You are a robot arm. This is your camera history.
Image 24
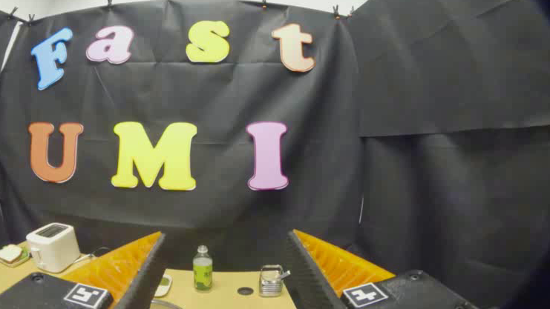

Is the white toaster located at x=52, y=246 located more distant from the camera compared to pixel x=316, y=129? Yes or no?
no
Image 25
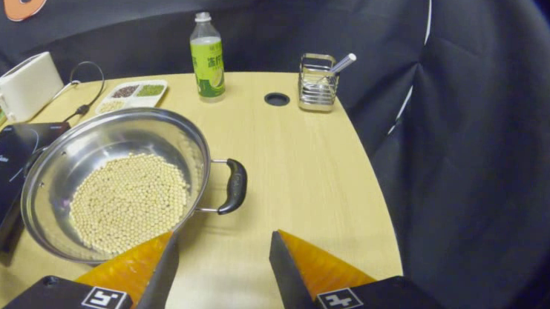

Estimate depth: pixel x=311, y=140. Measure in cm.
approximately 40.9 cm
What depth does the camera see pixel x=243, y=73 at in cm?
approximately 60.6 cm
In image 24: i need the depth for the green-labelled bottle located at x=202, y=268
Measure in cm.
approximately 61.7 cm
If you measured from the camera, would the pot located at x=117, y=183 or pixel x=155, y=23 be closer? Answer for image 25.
the pot located at x=117, y=183
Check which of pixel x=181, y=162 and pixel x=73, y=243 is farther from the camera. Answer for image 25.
pixel x=181, y=162
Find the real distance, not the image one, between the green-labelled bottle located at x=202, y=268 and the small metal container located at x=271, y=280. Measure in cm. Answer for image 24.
approximately 22.0 cm
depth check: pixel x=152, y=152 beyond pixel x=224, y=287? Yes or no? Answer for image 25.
yes
